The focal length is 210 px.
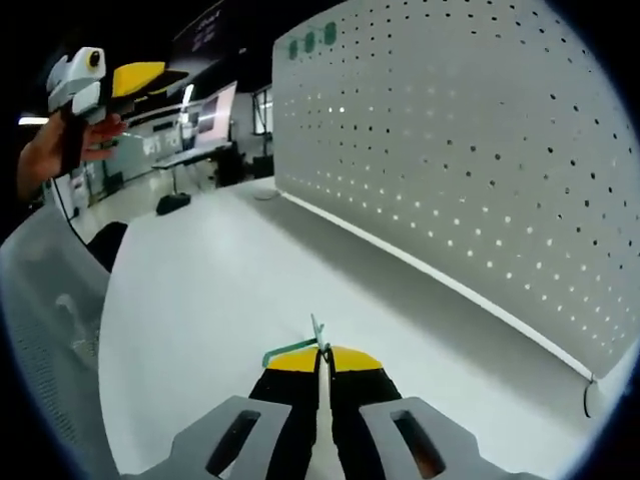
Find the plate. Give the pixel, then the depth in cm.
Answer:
(471,169), 15.4 cm

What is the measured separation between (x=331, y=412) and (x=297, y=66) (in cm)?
45.8

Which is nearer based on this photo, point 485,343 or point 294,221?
point 485,343

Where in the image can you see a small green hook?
(301, 346)

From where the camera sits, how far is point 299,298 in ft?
0.665

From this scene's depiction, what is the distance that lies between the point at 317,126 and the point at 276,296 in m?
0.258

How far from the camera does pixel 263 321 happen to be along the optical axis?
176 millimetres

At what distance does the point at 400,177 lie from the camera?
0.225 m

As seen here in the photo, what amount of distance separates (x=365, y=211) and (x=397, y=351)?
0.190 meters

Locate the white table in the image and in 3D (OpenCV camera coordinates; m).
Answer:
[210, 300], at (-0.114, 0.062, 0.194)

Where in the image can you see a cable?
[586, 412]

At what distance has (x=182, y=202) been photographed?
0.432 m

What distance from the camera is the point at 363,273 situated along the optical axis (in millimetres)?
237

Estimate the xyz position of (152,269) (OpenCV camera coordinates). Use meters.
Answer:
(-0.240, 0.039, 0.232)

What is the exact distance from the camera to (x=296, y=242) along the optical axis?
296 millimetres

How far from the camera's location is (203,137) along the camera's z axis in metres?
0.743

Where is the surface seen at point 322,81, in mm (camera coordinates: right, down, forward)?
(2, -242, 257)

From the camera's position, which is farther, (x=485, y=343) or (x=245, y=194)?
(x=245, y=194)

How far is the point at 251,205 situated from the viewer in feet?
1.372

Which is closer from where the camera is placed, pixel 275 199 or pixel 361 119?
pixel 361 119

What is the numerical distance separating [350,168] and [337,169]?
0.087 ft
